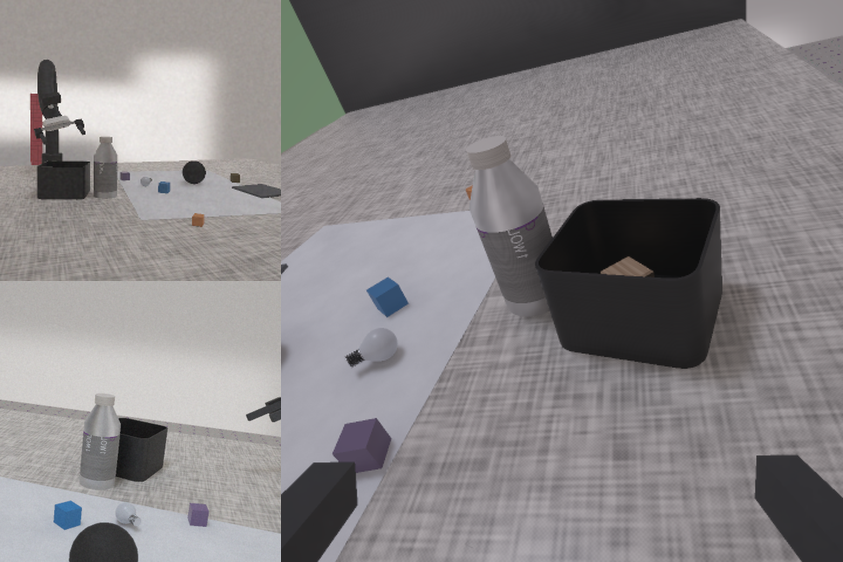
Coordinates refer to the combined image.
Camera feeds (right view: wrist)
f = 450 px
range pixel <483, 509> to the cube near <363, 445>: 9 cm
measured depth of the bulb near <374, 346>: 36 cm
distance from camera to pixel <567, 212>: 52 cm
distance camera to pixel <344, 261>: 55 cm
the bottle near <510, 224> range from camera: 33 cm
